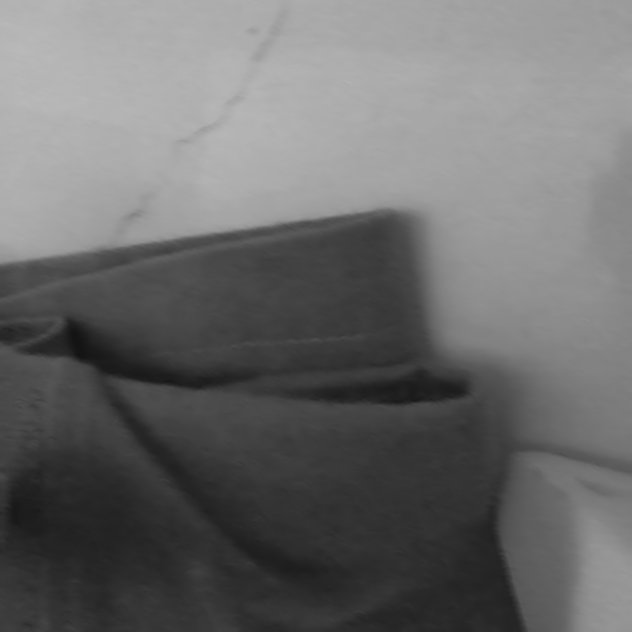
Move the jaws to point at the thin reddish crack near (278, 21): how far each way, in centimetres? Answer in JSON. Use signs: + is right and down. {"right_cm": 0.4, "down_cm": -5.6}
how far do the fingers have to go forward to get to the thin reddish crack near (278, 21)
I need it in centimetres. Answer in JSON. {"answer_cm": 4.6}
